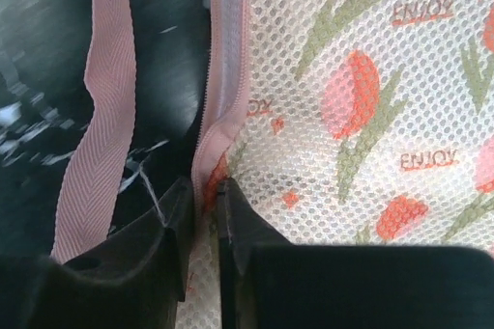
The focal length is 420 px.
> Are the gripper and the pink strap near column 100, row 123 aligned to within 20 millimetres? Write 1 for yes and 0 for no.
0
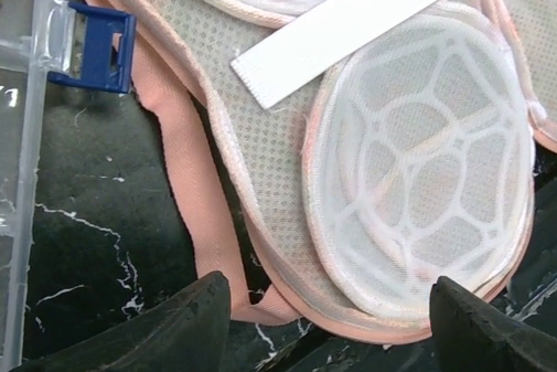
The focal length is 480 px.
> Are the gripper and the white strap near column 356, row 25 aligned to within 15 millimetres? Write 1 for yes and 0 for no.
0
